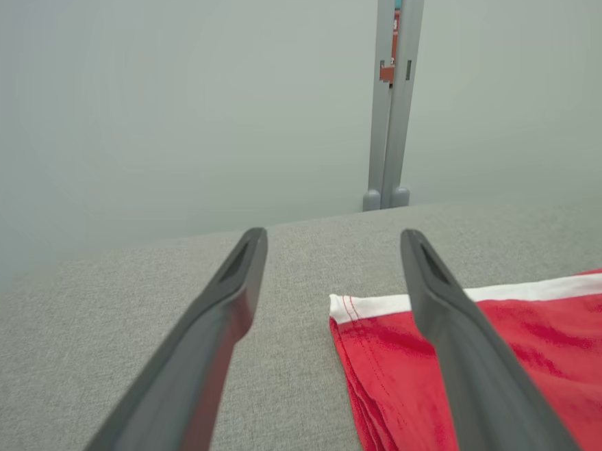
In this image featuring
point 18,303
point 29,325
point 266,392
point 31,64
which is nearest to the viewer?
point 266,392

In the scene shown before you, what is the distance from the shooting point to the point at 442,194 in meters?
0.76

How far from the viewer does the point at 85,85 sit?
54.4 cm

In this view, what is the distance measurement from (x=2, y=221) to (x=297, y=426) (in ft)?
2.40

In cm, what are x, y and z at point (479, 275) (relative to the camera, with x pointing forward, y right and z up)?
(29.9, 16.5, -4.6)

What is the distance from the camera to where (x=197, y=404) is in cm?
6.5

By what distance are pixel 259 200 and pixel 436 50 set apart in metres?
0.44

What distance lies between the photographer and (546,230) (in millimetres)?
357

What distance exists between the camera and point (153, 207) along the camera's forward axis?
67.7 centimetres

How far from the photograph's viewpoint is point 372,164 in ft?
2.28

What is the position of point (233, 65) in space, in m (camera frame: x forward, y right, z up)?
(0.556, -0.112, 0.267)

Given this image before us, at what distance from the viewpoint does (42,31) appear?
49.5 cm

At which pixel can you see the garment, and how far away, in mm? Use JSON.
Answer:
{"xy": [566, 355], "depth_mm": 209}

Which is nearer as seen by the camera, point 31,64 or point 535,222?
point 535,222

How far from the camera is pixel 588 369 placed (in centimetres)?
20.0

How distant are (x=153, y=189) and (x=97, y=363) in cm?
45.7

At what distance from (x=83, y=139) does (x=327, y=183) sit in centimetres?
45.0

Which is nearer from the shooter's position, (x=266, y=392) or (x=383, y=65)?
(x=266, y=392)
